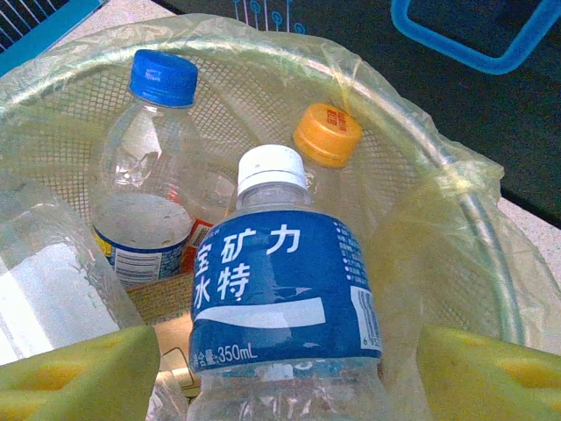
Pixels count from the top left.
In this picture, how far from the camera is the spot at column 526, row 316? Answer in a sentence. From the lens, the spot at column 526, row 316 is about 11.3 centimeters away.
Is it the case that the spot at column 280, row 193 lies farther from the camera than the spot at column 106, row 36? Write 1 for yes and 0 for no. 0
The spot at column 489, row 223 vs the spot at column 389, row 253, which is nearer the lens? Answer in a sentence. Of the spot at column 489, row 223 and the spot at column 389, row 253, the camera is closer to the spot at column 489, row 223.
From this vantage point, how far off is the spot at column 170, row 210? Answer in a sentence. From the viewpoint of this photo, the spot at column 170, row 210 is 18.1 centimeters away.
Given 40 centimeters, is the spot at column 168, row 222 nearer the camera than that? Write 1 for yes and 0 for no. 1
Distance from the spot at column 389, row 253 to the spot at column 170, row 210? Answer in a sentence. Measured point to point, the spot at column 170, row 210 and the spot at column 389, row 253 are 12.3 centimeters apart.
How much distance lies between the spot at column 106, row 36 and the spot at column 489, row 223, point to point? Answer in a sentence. The estimated distance from the spot at column 489, row 223 to the spot at column 106, row 36 is 19.6 centimeters.
